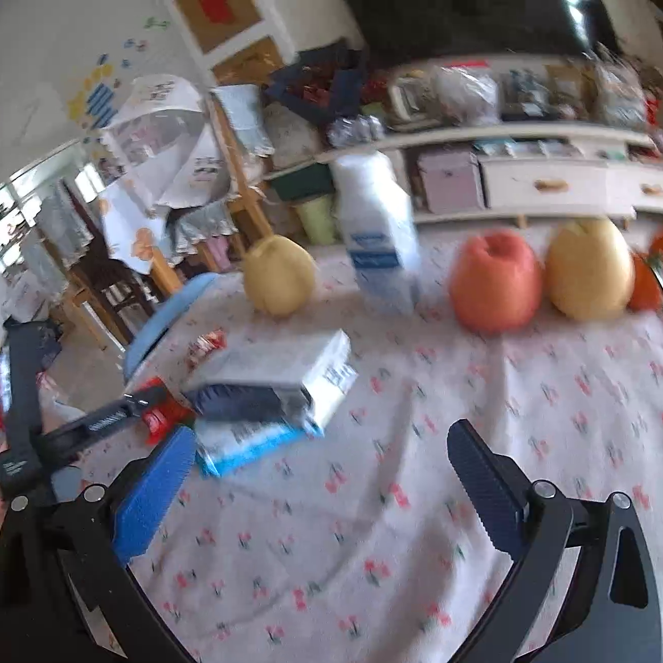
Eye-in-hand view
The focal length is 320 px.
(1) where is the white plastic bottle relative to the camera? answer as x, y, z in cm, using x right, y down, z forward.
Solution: (3.4, -8.8, 20.4)
